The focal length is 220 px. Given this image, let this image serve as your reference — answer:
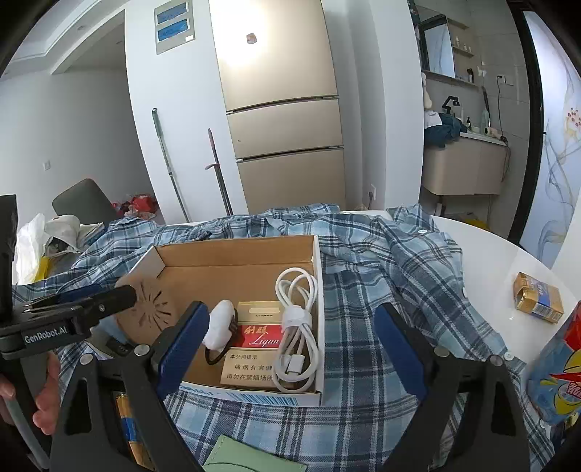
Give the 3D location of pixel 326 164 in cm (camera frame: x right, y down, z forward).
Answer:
(17.7, -37.7, 102.4)

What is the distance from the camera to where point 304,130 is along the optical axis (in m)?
0.937

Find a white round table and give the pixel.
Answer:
(483, 254)

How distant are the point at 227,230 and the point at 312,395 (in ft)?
0.931

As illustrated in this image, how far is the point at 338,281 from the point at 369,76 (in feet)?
4.296

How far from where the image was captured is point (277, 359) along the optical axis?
143mm

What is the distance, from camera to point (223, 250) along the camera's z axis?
283 mm

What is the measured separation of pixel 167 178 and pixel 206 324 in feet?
5.999

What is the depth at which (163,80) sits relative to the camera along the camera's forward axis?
3.657 ft

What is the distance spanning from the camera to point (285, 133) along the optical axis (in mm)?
947

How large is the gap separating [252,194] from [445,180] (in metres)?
1.157

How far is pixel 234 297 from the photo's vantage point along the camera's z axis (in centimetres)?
24.6

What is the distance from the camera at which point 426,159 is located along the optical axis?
1106mm

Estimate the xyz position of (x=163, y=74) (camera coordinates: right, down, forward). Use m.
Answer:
(-0.932, -1.231, 1.089)

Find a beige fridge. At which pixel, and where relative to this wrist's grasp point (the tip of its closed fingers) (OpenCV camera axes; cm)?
[283,109], offset (-2.9, -63.8, 75.3)

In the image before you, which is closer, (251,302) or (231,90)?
(251,302)

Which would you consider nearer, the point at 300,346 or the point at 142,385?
the point at 142,385

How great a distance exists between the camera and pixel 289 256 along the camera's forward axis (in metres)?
0.278

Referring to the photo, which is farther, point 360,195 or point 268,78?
point 360,195
